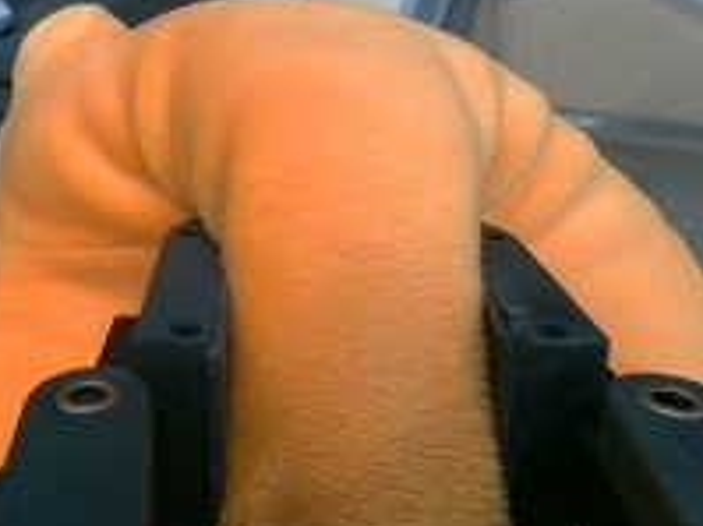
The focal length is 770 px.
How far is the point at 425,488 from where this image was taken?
0.264ft

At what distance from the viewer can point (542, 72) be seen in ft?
1.240

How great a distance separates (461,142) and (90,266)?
0.071 metres

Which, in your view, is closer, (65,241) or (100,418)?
(100,418)

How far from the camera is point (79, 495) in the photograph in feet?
0.190

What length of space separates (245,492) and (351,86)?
5.0cm

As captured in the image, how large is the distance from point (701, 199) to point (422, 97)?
186mm

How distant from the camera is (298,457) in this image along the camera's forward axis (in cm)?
8.1

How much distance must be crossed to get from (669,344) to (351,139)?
50 millimetres

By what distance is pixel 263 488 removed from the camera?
0.081 meters

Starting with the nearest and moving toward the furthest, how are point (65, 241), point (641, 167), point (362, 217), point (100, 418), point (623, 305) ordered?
point (100, 418)
point (362, 217)
point (623, 305)
point (65, 241)
point (641, 167)

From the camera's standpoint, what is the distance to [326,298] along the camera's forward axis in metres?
0.085

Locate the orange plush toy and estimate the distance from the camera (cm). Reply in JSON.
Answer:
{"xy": [351, 280], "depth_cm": 8.5}

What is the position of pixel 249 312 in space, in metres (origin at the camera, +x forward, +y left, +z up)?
(0.086, 0.012, -0.006)

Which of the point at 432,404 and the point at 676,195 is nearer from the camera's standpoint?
the point at 432,404

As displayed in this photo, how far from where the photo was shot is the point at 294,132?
0.092 meters

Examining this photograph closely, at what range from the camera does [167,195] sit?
117mm

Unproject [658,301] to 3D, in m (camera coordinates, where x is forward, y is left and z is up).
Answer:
(0.110, -0.042, -0.005)
